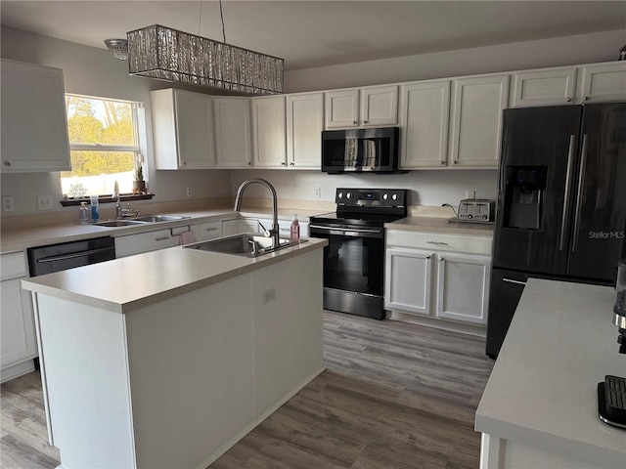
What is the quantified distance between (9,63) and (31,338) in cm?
182

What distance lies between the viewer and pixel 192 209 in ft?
15.5

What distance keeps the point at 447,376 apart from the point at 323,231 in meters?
1.71

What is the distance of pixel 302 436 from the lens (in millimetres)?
2207

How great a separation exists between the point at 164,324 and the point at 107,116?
9.66ft

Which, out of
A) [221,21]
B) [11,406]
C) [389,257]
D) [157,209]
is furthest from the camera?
[157,209]

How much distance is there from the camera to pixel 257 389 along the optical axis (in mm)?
2295

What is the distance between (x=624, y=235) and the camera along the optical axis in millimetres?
2619

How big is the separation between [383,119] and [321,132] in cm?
64

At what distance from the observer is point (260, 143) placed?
15.0 ft

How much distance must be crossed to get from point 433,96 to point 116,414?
3232 mm

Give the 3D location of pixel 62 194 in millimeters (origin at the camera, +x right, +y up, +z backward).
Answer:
(-2099, 331, -3586)

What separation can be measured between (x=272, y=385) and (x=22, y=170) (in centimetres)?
228

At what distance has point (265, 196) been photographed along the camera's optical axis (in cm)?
506

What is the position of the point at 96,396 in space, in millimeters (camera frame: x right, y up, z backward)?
(-873, -652, -1728)

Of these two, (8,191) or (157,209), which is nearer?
(8,191)

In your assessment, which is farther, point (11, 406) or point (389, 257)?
point (389, 257)

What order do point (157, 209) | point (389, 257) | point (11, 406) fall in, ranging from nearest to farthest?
1. point (11, 406)
2. point (389, 257)
3. point (157, 209)

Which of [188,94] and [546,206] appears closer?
[546,206]

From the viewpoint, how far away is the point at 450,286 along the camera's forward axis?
349cm

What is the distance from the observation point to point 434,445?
213 cm

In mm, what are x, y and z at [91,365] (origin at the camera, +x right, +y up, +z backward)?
(-884, -525, -1710)

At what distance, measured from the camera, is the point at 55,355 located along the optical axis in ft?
5.99
